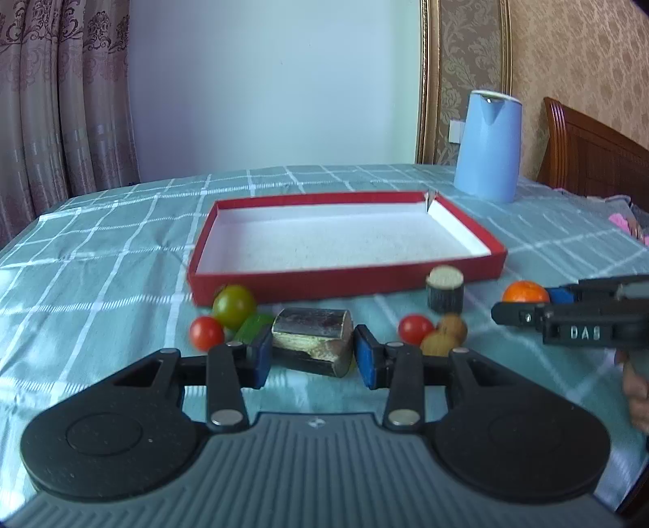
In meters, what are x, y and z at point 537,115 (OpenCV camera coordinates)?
(0.983, -0.631, 0.963)

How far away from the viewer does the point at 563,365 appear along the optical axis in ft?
0.562

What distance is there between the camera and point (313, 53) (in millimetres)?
974

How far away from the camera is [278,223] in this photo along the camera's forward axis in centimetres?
39.6

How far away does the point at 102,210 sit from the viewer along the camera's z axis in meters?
0.459

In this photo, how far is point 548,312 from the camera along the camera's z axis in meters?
0.149

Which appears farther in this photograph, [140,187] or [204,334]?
[140,187]

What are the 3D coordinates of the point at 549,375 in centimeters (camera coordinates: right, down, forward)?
(17.8, 9.0, 16.7)

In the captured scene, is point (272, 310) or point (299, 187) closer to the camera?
point (272, 310)

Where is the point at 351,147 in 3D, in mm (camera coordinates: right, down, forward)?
(144, -443, 1154)

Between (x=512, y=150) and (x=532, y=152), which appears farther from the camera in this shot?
(x=532, y=152)

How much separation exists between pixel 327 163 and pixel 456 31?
0.770m

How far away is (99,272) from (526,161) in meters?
1.492

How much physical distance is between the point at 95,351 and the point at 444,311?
29.1cm

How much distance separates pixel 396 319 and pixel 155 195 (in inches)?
18.59

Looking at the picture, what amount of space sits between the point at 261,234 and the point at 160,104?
1.092 meters

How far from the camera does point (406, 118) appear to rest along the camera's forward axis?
42.63 inches

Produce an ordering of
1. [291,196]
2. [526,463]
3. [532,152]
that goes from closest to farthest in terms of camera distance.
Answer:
1. [526,463]
2. [291,196]
3. [532,152]

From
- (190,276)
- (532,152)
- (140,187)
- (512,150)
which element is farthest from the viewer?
(532,152)

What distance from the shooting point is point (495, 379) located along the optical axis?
7.4 cm

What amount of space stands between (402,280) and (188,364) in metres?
0.213

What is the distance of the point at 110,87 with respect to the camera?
89.2 cm

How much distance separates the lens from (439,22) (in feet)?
2.598
